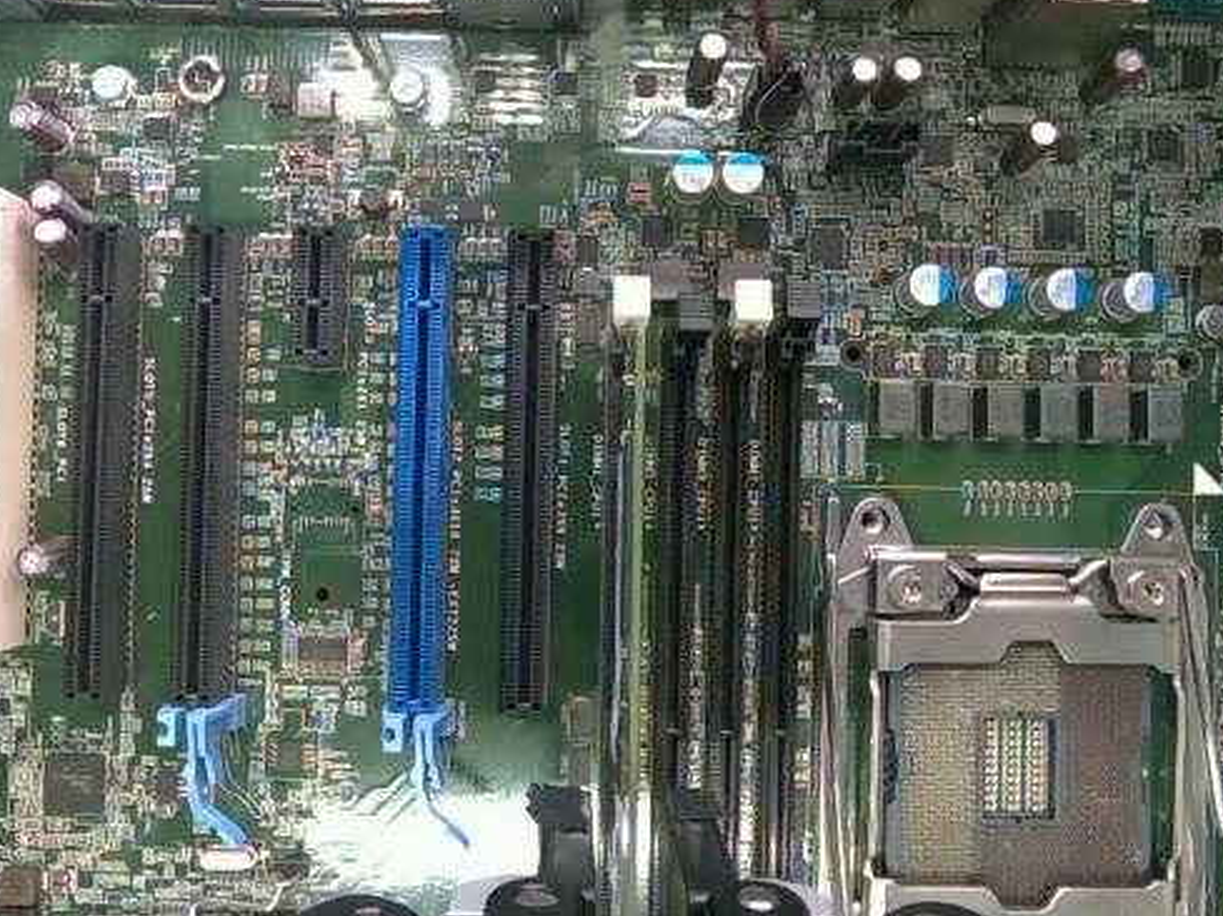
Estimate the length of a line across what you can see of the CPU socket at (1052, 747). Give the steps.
Real size ≈ 7.8 cm
Opposite edges: (818, 741), (1215, 752)
Size in pixels = √((1215 − 818)² + (752 − 741)²) = 397 px
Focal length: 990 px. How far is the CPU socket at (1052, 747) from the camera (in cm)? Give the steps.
Depth = focal length × real size / size in pixels = 990 × 7.8 / 397 = 19.5 cm
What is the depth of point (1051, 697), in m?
0.192
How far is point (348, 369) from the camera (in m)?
0.196
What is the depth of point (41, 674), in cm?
19.4
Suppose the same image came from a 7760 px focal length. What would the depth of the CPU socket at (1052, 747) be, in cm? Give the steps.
Depth = focal length × real size / size in pixels = 7760 × 7.8 / 397 = 152.5 cm
